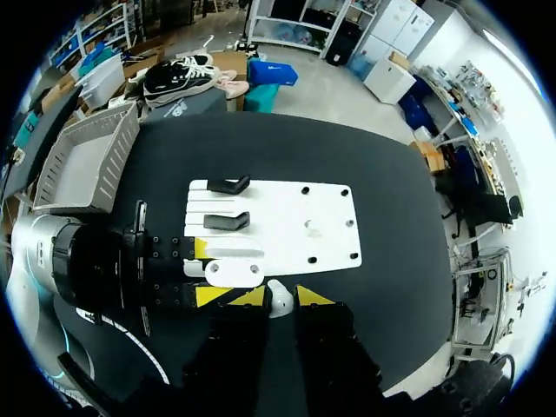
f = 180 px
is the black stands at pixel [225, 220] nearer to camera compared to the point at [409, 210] yes
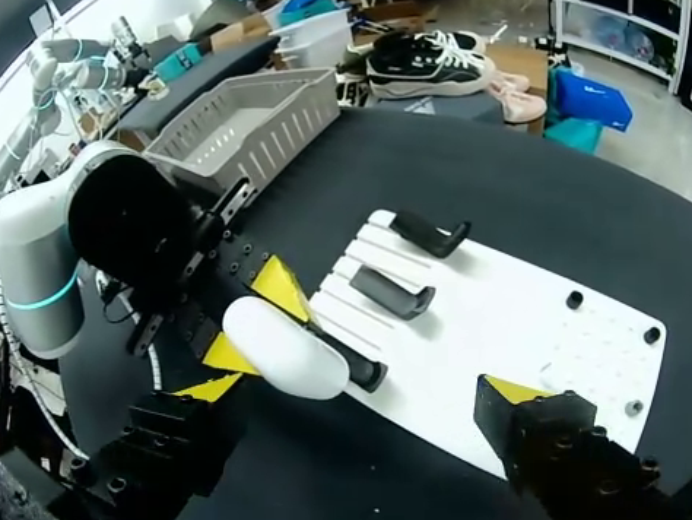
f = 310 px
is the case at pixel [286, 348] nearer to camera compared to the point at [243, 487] yes
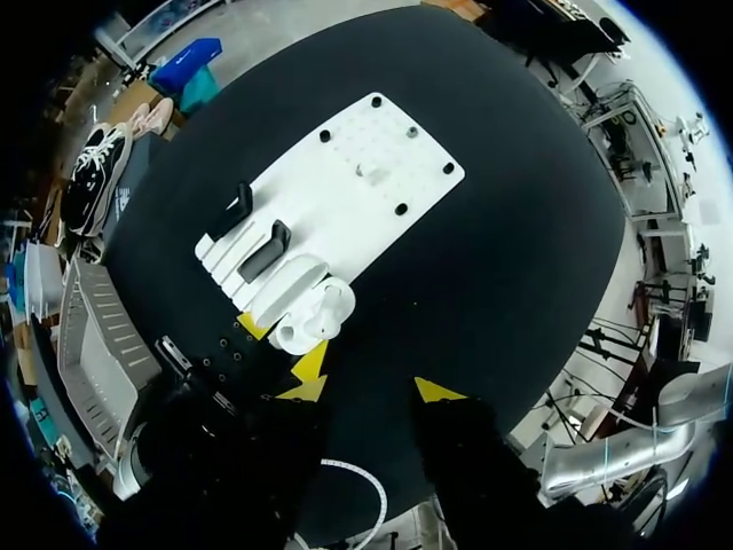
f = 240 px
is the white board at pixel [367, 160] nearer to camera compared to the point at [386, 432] yes
